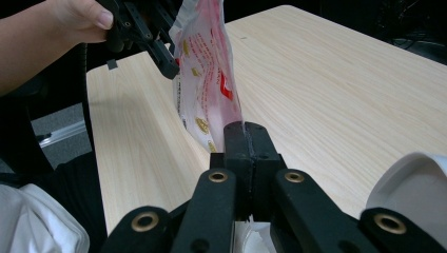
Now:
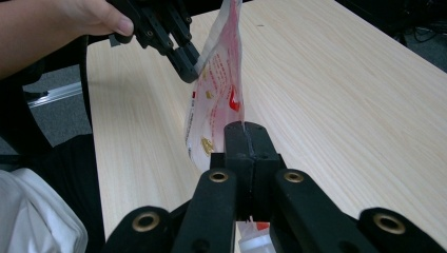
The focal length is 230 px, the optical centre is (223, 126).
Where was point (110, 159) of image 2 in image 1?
[109, 160]
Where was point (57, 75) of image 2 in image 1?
[60, 117]
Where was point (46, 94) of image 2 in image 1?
[50, 135]
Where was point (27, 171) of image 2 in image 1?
[30, 185]
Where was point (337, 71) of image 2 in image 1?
[318, 64]
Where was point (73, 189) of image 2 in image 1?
[74, 199]
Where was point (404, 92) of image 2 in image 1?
[382, 73]
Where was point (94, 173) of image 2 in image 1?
[95, 183]
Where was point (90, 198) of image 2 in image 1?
[91, 207]
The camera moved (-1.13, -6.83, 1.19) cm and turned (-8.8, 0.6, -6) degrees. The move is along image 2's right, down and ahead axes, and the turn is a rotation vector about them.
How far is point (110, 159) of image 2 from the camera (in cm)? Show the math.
In image 1: (109, 160)
Lens distortion: small
Without the rotation = (109, 160) rotated by (8.8, -0.6, 6) degrees = (106, 112)
Parallax in y = 112 - 159 = -47 px
Pixels from centre = 112 - 126 = -14 px
Depth = (focal length × move down - pixels from centre × move ahead) / parallax = (230 × (-6.83) - (-14) × 1.19) / (-47) = (-1570.9 - (-16.66)) / (-47) = -1554.24 / (-47) = 33.1 cm
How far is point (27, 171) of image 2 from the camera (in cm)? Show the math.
In image 1: (30, 185)
Lens distortion: small
Without the rotation = (30, 185) rotated by (8.8, -0.6, 6) degrees = (27, 129)
Parallax in y = 129 - 171 = -42 px
Pixels from centre = 129 - 126 = 3 px
Depth = (focal length × move down - pixels from centre × move ahead) / parallax = (230 × (-6.83) - 3 × 1.19) / (-42) = (-1570.9 - 3.57) / (-42) = -1574.47 / (-42) = 37.5 cm
